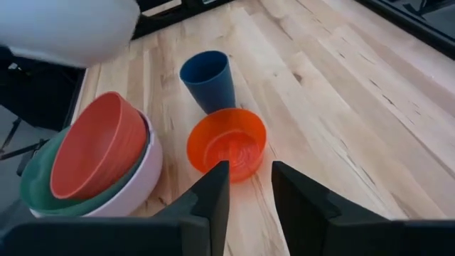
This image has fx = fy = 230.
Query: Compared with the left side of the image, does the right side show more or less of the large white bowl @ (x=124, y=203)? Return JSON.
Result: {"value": "less"}
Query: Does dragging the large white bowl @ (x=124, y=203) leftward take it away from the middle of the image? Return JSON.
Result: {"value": "yes"}
